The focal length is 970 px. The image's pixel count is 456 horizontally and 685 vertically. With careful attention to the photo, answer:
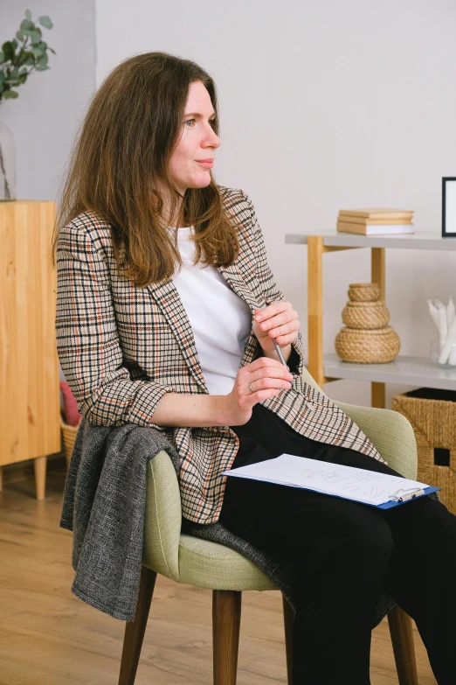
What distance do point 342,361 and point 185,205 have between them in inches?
46.2

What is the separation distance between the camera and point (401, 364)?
282 cm

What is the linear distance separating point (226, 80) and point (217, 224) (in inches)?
64.3

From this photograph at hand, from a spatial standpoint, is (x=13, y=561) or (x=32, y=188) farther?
(x=32, y=188)

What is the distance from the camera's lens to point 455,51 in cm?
284

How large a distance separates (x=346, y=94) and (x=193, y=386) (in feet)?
5.44

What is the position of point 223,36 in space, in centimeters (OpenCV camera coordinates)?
(-2, -103, 326)

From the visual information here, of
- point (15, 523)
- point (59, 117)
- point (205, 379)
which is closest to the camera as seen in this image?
point (205, 379)

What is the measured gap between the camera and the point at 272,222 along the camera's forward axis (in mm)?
3279

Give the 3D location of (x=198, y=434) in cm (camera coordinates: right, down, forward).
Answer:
(-5, 16, 169)

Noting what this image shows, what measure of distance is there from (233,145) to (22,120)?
2.77ft

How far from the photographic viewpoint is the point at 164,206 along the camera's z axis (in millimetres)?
1769

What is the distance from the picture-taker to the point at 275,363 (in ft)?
4.95

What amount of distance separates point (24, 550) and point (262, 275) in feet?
4.34

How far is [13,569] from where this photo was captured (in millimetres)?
2619

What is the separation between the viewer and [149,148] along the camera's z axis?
5.57ft

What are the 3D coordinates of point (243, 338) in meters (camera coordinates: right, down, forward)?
(0.03, -0.01, 1.79)

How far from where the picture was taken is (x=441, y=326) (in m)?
2.72

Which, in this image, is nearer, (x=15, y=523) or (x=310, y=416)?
(x=310, y=416)

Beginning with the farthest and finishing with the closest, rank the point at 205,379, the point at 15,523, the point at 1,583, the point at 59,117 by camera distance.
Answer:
the point at 59,117
the point at 15,523
the point at 1,583
the point at 205,379

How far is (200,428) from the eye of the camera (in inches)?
66.4

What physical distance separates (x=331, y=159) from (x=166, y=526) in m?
1.85

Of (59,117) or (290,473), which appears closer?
(290,473)
